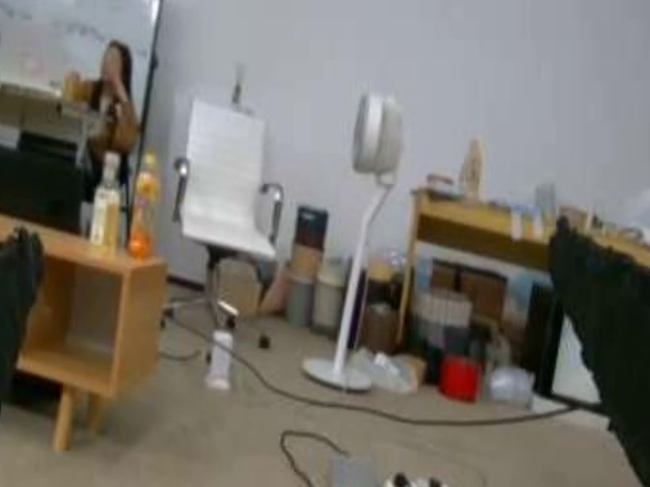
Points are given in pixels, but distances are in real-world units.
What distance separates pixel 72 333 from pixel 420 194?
2.321 meters

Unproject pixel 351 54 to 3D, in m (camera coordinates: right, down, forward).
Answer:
(0.178, -1.006, 4.519)

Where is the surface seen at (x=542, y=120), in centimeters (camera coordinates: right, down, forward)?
(147.8, -63.4, 450.9)

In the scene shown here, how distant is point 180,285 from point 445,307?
67.76 inches

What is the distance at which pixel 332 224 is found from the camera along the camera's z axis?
4.512 meters

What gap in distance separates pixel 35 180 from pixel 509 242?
9.278 feet

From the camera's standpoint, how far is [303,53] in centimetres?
452.9

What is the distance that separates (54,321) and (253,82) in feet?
10.129

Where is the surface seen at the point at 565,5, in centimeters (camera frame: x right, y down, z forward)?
(162.4, -121.5, 450.0)

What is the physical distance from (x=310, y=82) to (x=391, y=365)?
2.032 metres

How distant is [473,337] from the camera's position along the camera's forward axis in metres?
3.692

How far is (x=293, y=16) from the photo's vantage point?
14.860 feet

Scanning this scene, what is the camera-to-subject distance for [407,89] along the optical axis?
4.517 m

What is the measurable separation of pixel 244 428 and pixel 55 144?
173.0 cm

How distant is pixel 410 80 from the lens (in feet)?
14.819

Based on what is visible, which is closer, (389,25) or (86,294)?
(86,294)

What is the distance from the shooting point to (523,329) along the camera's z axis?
12.769 feet

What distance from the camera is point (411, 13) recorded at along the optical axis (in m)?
4.512

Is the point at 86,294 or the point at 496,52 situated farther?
the point at 496,52

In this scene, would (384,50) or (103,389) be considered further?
(384,50)

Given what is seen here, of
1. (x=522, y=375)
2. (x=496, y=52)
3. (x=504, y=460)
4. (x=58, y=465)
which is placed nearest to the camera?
(x=58, y=465)

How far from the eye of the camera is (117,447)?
5.266 ft

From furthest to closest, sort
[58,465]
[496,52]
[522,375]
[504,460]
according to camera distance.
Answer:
[496,52]
[522,375]
[504,460]
[58,465]
